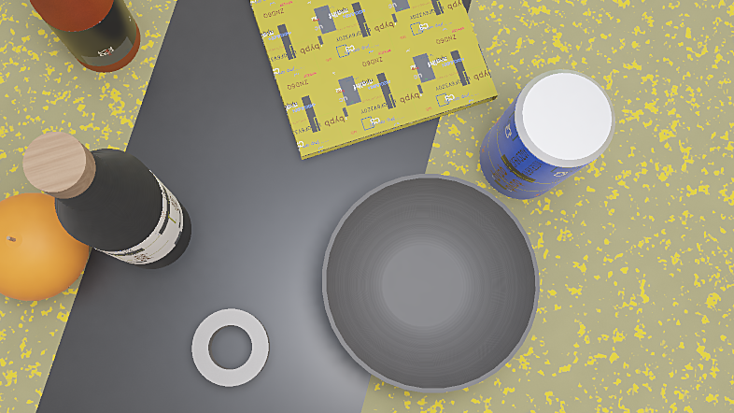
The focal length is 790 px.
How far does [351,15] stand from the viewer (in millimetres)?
631

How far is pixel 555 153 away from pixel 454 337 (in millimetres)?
168

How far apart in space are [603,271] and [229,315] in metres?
0.29

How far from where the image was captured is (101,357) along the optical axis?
23.03 inches

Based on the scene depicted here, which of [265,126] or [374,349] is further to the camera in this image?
[265,126]

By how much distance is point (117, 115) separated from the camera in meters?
0.62

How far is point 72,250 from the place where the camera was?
54.4 centimetres

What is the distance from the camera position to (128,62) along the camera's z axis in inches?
24.53

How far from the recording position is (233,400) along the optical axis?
0.59 m

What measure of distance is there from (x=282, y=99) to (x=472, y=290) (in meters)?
0.21

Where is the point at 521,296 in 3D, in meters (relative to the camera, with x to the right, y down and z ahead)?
(0.112, 0.065, 0.577)

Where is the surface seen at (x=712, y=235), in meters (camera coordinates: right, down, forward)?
(0.273, 0.023, 0.631)

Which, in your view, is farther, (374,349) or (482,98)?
(482,98)

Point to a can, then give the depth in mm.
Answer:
(547, 134), 509 mm

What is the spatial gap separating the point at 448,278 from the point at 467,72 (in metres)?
0.16

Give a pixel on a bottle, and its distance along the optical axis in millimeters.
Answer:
(109, 200), 428 millimeters

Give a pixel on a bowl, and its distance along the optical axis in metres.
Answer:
[430,283], 0.606 metres

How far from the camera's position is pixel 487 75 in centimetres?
62.9

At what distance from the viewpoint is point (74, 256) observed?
0.55 meters
